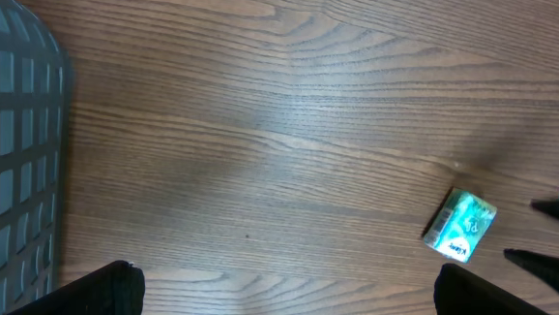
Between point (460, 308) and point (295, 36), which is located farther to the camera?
point (295, 36)

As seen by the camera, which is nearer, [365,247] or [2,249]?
[2,249]

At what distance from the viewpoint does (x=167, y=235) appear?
333mm

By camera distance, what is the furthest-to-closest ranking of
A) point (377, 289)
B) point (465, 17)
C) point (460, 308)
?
point (377, 289) > point (465, 17) > point (460, 308)

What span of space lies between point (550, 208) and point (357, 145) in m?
0.203

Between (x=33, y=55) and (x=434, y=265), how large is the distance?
1.469 ft

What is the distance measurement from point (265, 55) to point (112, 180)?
19.8cm

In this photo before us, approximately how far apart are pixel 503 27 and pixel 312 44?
220 millimetres

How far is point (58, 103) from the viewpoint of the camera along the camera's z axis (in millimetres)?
273

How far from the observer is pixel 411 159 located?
1.171ft

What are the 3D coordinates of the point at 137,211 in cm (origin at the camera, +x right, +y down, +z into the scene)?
(-14.6, 5.6, 32.5)

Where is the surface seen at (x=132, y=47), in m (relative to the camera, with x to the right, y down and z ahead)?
(-0.138, -0.103, 0.300)

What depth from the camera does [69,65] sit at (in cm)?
29.3

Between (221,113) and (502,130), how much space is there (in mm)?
328

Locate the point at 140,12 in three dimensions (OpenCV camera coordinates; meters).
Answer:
(-0.129, -0.135, 0.296)

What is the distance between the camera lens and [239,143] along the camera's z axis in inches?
12.90

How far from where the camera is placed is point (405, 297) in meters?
0.387

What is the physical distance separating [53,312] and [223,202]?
0.271 metres

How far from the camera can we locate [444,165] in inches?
14.32

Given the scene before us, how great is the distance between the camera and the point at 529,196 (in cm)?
38.8

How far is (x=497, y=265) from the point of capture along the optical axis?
1.308 ft

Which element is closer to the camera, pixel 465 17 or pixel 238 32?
pixel 238 32

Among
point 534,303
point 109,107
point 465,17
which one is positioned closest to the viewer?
point 109,107
